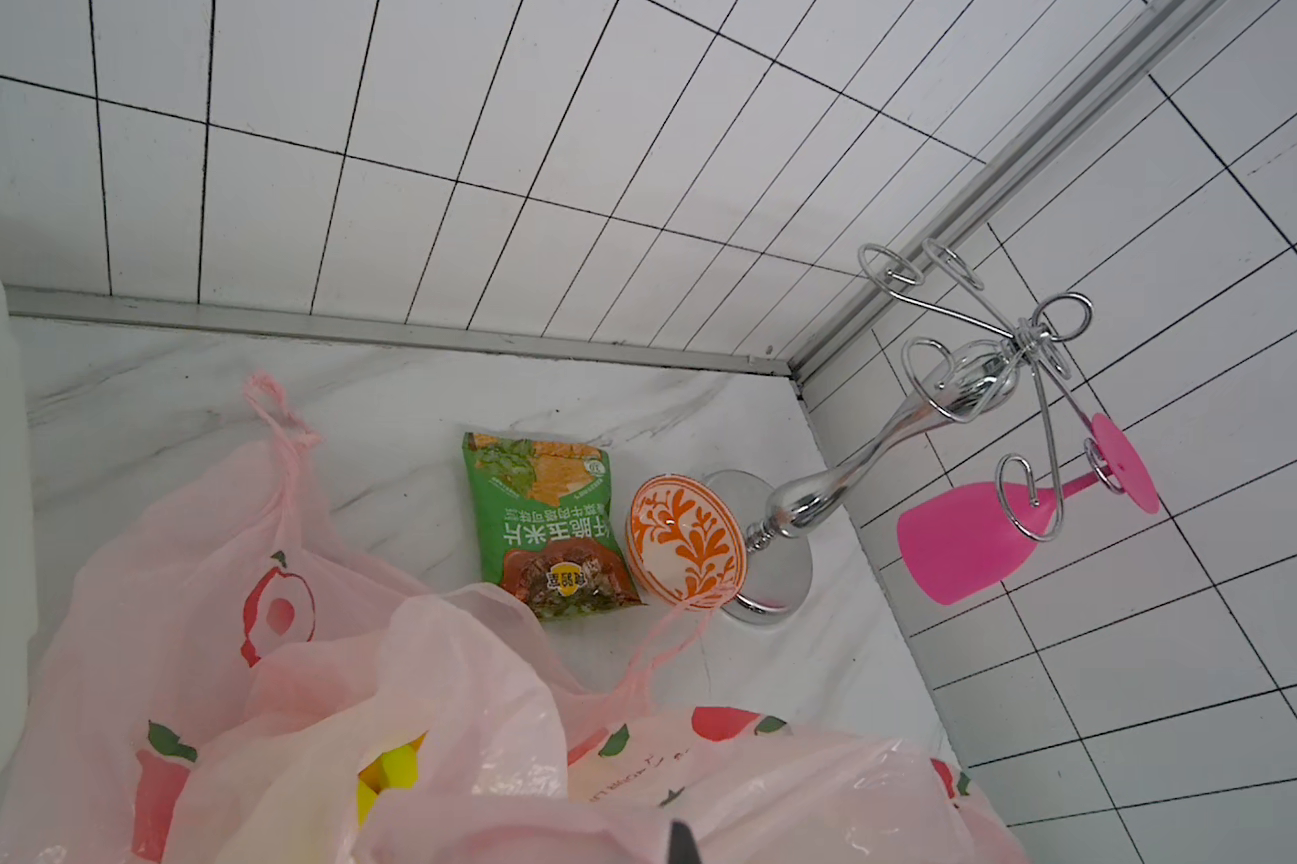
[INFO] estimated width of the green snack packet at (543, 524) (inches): 4.4
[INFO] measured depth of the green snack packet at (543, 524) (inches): 20.5
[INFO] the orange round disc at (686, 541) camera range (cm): 59.6
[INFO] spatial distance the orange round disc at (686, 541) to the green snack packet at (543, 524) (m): 0.140
